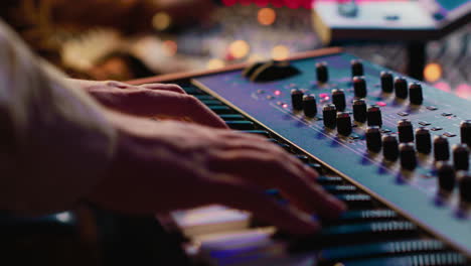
Judging from the image, the rotary knob at <446, 176> is about 2.0 centimetres long.
At full length, the black piano key at <354, 235> measures close to 7.9 centimetres.
In reality, the rotary knob at <446, 176> is 1.1 centimetres wide.
The distance of the rotary knob at <446, 176> from the black piano key at <354, 235> is about 7.2 centimetres.
In this image, the depth of the black piano key at <354, 235> is roughly 49.5 centimetres.
